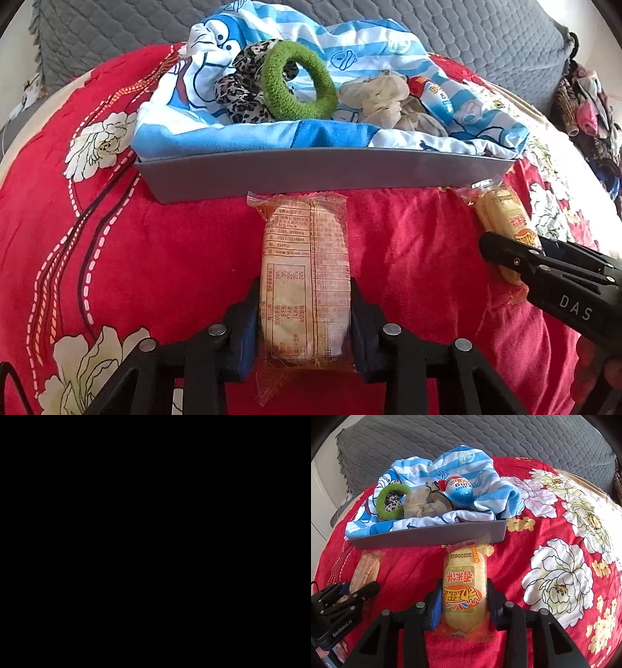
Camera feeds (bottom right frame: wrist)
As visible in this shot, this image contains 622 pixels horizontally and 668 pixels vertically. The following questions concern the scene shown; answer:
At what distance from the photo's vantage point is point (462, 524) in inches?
4.82

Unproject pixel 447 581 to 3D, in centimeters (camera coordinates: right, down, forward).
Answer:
(-1.6, 2.6, 9.9)

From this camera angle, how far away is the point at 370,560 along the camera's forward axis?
0.14 metres

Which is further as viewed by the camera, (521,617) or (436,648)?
(436,648)

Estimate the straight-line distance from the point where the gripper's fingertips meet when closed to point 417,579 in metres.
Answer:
0.06

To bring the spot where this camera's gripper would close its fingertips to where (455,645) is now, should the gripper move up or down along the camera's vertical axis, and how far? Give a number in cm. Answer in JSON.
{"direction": "down", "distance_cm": 5.3}

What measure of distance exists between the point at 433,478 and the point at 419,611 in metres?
0.30

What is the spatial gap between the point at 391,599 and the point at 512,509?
177mm

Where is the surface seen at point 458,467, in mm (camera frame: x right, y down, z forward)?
(-17, -195, 230)

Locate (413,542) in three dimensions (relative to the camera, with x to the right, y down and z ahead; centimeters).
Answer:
(-7.2, -1.2, 15.6)

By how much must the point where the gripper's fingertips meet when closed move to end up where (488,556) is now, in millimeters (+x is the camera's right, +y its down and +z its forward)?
(25, -30, 7)

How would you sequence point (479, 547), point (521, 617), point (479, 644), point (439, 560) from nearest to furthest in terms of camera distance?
point (521, 617)
point (479, 644)
point (479, 547)
point (439, 560)

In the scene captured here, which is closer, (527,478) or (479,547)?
(479,547)

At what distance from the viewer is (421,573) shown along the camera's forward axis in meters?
0.14

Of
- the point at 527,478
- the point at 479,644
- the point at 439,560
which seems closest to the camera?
the point at 479,644

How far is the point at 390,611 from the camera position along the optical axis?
6.3cm

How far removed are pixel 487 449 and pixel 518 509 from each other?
48.4 centimetres

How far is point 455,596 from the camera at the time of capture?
3.57 inches

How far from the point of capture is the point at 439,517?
0.411ft

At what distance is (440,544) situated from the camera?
0.15 m

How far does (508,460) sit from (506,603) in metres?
0.40

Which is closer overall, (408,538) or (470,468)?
(408,538)

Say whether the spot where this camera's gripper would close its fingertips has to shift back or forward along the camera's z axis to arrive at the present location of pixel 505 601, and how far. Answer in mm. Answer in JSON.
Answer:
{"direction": "back", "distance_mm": 49}

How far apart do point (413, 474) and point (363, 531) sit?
200 mm

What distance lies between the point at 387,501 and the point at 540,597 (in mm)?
293

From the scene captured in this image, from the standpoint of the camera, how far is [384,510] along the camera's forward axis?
178mm

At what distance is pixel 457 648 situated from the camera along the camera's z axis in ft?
0.28
